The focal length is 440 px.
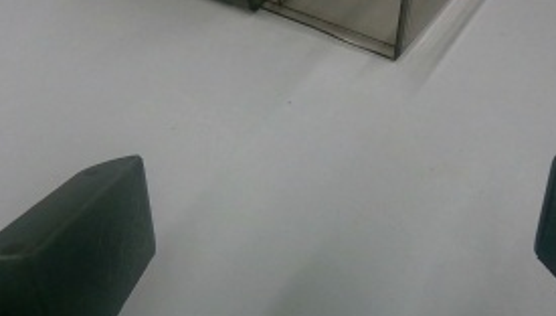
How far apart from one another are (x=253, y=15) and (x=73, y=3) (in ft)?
0.34

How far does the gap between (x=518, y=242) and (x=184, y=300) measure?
0.331 ft

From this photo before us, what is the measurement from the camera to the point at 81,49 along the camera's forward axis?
0.730 ft

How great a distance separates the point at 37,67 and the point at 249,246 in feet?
0.48

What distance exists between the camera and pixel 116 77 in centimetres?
20.4

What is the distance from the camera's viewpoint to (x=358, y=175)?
150 mm

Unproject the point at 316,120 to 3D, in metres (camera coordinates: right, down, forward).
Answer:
(0.015, -0.014, 0.169)

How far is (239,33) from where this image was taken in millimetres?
213

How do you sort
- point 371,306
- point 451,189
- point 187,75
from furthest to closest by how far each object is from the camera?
point 187,75 → point 451,189 → point 371,306

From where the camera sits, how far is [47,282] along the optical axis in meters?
0.06

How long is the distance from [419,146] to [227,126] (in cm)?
7.3

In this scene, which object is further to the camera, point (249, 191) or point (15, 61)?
point (15, 61)

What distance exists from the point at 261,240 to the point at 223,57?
9.7 cm

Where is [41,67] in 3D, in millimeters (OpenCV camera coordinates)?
(-110, -42, 217)

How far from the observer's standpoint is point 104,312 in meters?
0.08

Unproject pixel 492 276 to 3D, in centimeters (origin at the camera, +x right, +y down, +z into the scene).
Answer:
(6.2, 3.4, 11.9)

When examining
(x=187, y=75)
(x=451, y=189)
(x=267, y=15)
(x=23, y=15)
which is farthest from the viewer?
(x=23, y=15)

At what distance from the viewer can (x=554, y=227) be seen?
7.9 centimetres

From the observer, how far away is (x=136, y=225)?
0.09 metres

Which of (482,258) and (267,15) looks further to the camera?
(267,15)

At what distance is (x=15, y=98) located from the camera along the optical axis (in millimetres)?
204

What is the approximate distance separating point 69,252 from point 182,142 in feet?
0.34

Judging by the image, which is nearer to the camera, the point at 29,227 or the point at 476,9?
the point at 29,227
